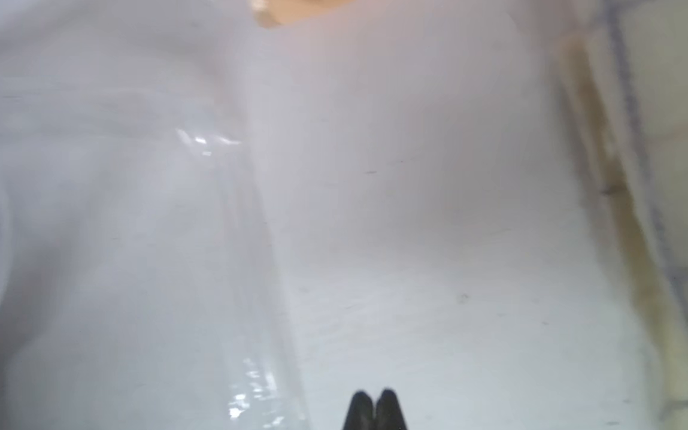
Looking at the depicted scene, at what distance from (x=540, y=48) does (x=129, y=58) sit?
21.0cm

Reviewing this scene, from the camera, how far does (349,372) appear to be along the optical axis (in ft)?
0.577

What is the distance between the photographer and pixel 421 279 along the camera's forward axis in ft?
0.549

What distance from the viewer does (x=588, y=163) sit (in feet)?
0.486

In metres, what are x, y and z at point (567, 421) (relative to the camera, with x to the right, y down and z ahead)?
(0.082, 0.070, 0.149)

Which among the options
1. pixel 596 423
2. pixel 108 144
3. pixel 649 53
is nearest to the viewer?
pixel 649 53

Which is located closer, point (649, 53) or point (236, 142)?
point (649, 53)

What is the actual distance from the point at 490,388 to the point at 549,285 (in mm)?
43

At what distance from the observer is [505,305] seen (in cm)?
15.7

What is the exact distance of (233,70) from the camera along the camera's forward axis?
201 millimetres

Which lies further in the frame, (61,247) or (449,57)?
(61,247)

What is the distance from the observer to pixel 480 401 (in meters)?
0.159

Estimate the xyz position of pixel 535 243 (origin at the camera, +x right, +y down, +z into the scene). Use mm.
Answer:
(75, 10, 154)

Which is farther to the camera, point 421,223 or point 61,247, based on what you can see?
point 61,247

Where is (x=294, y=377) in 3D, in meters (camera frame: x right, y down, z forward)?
(-0.021, 0.066, 0.184)

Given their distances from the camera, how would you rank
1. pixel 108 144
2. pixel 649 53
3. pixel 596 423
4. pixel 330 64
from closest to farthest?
pixel 649 53 < pixel 596 423 < pixel 330 64 < pixel 108 144

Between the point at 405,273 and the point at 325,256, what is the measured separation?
1.42 inches

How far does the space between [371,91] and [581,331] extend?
0.401ft

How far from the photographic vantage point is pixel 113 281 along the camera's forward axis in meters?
0.218

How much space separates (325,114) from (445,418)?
5.09 inches

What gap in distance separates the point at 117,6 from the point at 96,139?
7.2 centimetres

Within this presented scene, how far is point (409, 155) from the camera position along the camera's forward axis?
0.171 metres

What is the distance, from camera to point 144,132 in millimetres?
217
